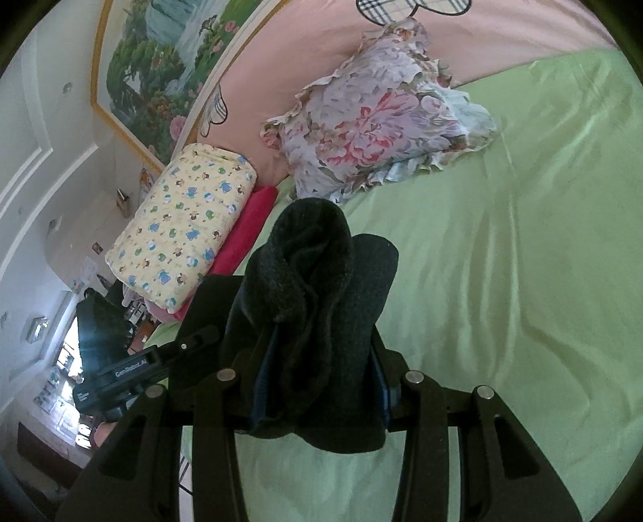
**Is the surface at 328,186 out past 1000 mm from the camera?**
no

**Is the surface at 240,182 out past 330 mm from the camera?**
yes

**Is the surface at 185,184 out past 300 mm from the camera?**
yes

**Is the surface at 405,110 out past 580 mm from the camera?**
no

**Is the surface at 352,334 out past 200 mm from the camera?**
no

